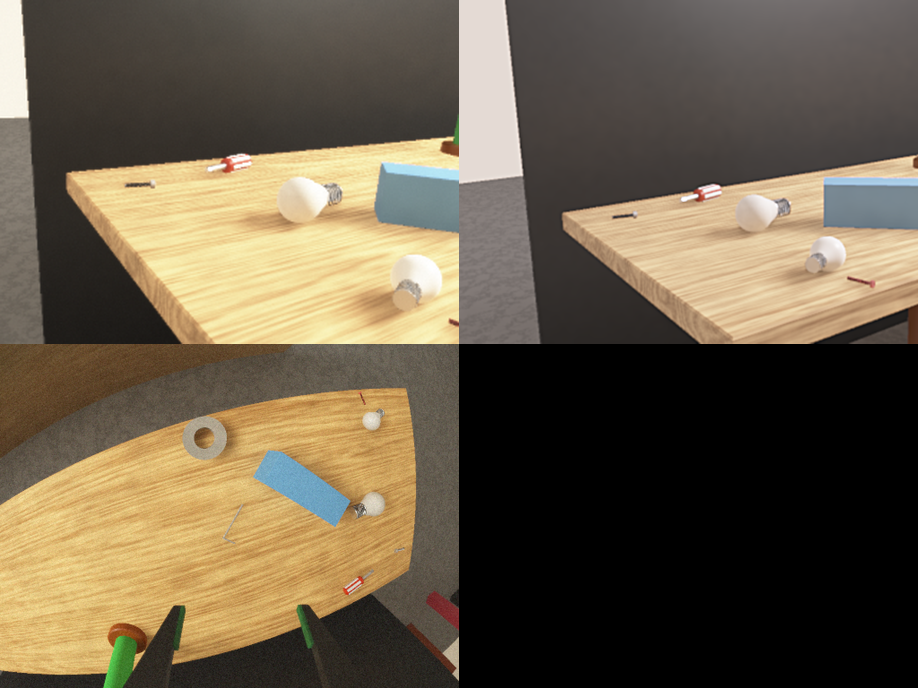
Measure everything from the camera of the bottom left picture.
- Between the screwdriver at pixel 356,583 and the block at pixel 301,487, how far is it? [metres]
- 0.310m
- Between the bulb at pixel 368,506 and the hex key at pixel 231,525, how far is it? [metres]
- 0.265m
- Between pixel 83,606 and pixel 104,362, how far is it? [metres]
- 0.634m
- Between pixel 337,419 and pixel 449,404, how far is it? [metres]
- 1.782m
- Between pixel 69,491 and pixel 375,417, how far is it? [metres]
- 0.558m
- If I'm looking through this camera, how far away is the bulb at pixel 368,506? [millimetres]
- 387mm
